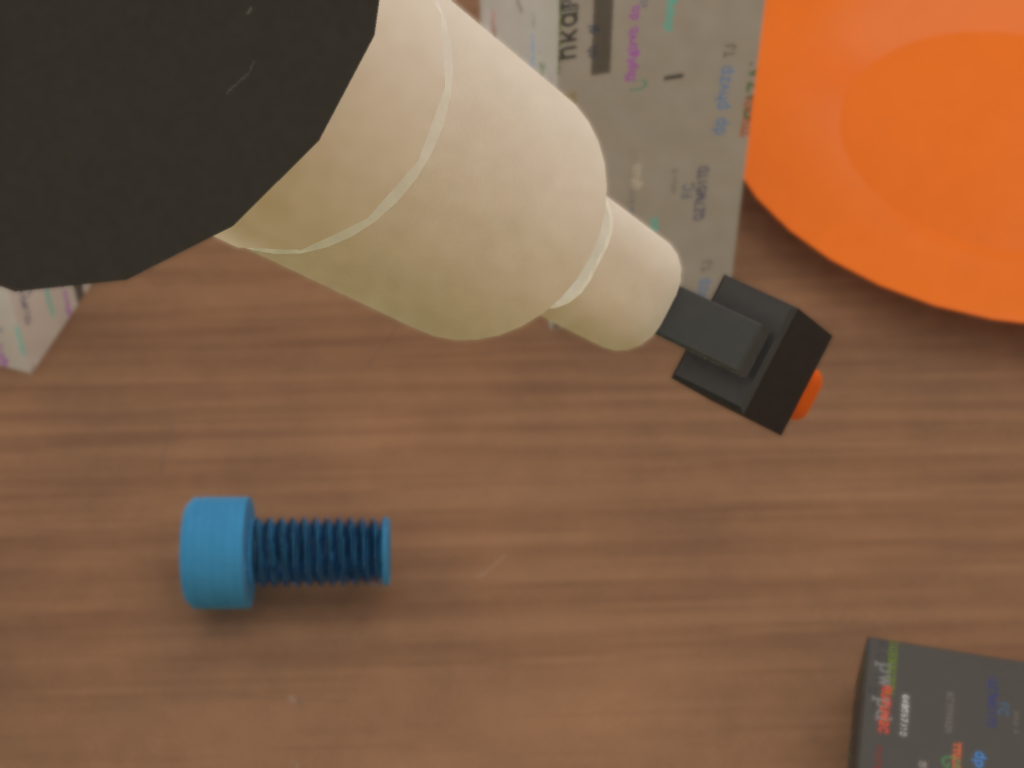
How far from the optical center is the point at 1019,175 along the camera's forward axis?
2.118 ft

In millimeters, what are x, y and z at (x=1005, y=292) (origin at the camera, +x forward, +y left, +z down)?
(595, -156, -29)

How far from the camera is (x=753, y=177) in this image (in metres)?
0.627

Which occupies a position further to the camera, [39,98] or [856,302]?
[856,302]

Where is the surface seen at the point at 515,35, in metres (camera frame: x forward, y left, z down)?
(0.572, -0.001, -0.106)

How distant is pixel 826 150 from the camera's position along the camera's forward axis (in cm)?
65.0

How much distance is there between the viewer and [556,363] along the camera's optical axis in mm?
592

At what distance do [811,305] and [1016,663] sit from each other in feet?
0.529

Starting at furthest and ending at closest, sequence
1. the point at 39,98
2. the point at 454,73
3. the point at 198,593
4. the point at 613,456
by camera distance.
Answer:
the point at 613,456, the point at 198,593, the point at 454,73, the point at 39,98

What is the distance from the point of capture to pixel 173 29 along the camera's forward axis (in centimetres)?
20.4

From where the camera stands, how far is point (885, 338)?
0.599 m

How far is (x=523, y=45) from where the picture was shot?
56.3 cm

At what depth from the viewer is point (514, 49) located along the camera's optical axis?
577mm

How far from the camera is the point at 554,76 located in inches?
20.81

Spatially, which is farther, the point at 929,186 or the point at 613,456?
the point at 929,186

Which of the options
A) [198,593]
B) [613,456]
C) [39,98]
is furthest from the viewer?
[613,456]

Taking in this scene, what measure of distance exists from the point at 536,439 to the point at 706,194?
0.298 ft

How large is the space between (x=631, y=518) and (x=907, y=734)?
113 millimetres

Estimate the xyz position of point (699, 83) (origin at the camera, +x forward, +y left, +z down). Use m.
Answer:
(0.540, -0.054, -0.086)

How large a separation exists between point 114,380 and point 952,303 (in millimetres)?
263

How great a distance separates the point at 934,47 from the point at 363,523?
1.005 feet

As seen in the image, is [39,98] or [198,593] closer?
[39,98]

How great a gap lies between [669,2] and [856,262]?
0.414ft
